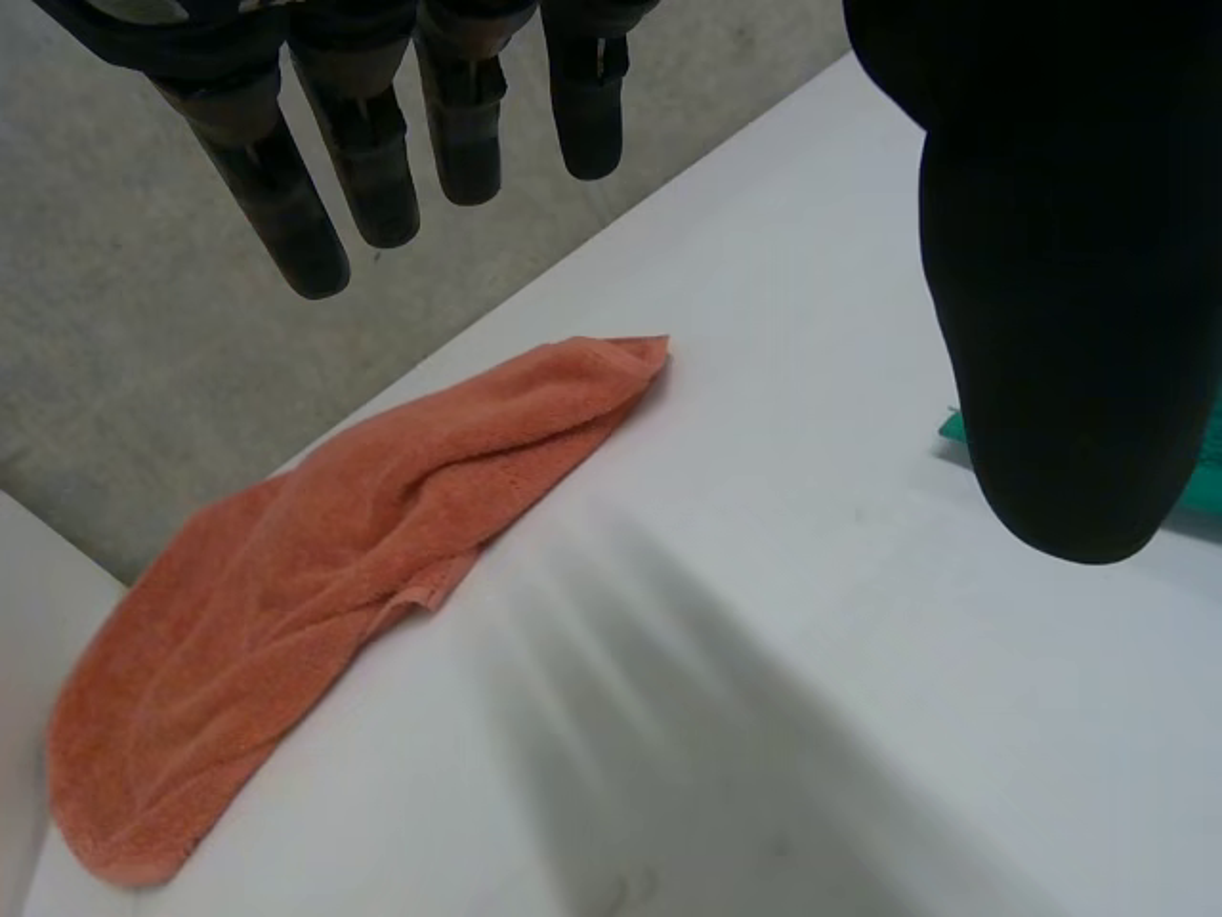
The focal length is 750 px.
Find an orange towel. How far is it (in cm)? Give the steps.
Position in the image: (327, 575)
Edge pixels: (57, 822), (526, 351)
Apparent span = sqrt((526 - 57)**2 + (822 - 351)**2) = 665 px
Physical span ~ 33.7 cm
Distance = focal length * physical span / apparent span = 750 * 33.7 / 665 = 38.0 cm
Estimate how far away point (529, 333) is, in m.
0.616
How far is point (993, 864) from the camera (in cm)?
17.5
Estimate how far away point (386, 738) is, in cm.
31.6
